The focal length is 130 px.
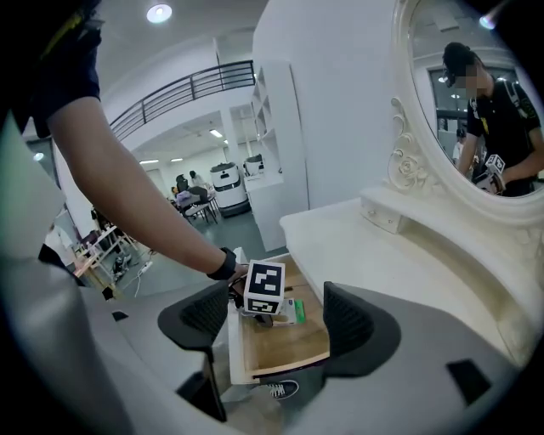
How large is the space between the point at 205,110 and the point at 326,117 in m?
3.407

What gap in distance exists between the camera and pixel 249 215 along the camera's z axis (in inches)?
108.94

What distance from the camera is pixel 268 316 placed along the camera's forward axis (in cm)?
26.8

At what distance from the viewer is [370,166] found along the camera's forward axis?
0.479 meters

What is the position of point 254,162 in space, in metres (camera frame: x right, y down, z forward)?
(-0.410, -1.164, 2.559)

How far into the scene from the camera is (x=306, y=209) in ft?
4.836

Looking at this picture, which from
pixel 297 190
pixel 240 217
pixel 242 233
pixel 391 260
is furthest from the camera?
pixel 240 217

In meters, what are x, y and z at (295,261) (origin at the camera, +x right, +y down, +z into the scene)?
(0.059, 0.119, 0.343)

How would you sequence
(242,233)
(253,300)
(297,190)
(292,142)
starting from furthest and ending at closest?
(242,233), (297,190), (292,142), (253,300)

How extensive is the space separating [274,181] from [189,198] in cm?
209.7

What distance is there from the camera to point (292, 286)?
401 millimetres

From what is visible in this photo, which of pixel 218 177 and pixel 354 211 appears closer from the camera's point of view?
pixel 354 211

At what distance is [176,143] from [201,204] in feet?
10.178

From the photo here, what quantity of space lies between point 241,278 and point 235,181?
263.8cm

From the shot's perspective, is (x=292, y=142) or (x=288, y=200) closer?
(x=292, y=142)

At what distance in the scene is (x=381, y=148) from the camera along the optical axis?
0.387m

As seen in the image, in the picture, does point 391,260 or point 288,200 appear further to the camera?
point 288,200

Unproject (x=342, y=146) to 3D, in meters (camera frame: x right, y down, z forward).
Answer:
(0.391, -0.408, 0.627)

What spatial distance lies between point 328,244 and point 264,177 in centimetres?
160.1

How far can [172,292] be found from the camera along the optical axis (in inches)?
2.14

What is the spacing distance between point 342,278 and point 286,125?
1283 mm

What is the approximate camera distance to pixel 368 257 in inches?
10.83

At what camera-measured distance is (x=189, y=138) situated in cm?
362.4
